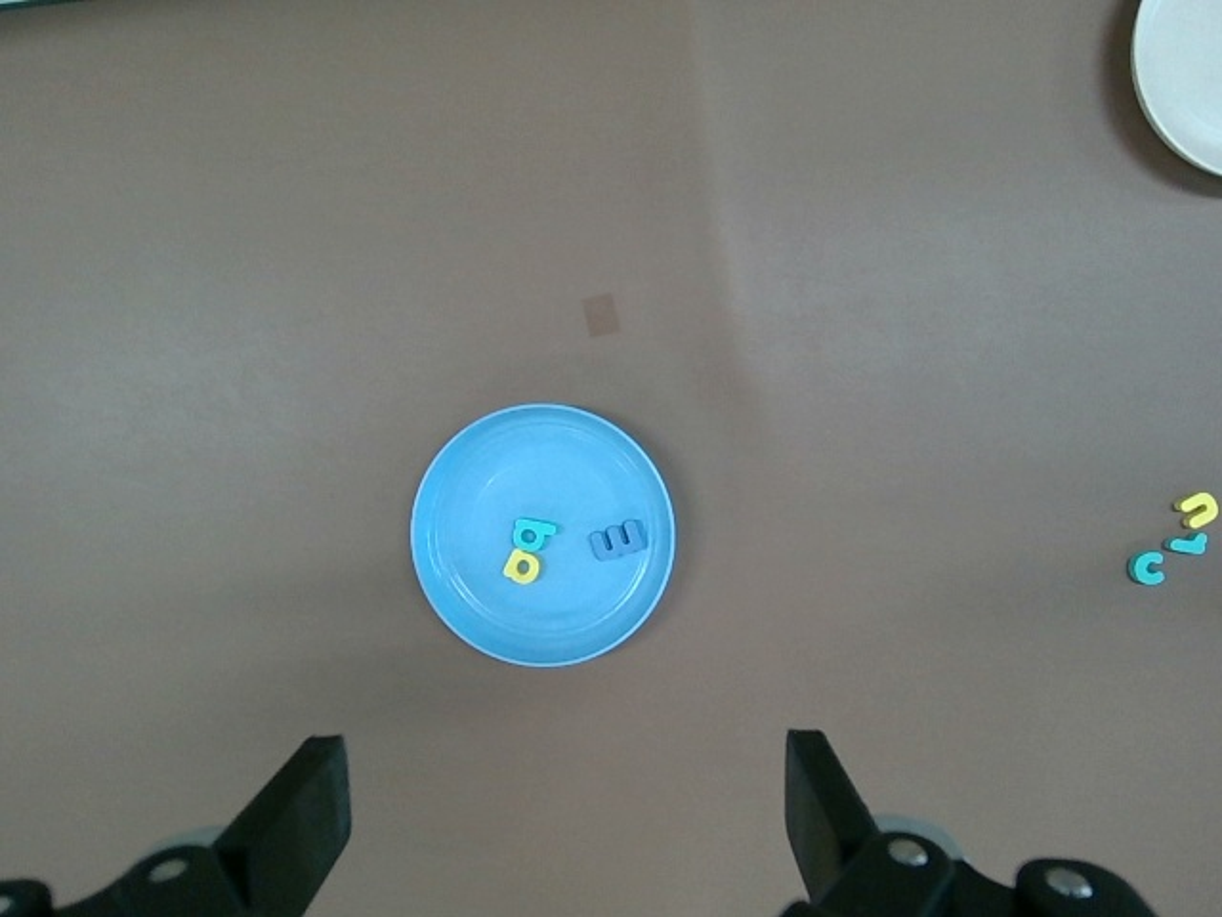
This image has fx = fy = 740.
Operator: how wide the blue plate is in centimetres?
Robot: 19.7
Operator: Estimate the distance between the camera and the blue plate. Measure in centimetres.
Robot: 57.3
